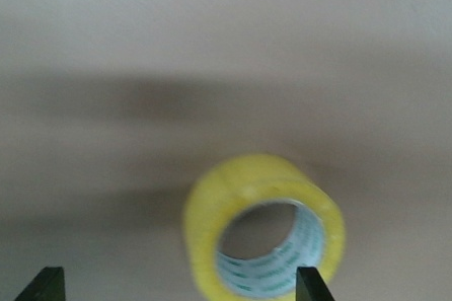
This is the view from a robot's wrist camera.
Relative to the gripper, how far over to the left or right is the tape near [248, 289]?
0.042 m to the right, more or less.
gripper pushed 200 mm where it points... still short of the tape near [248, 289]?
no
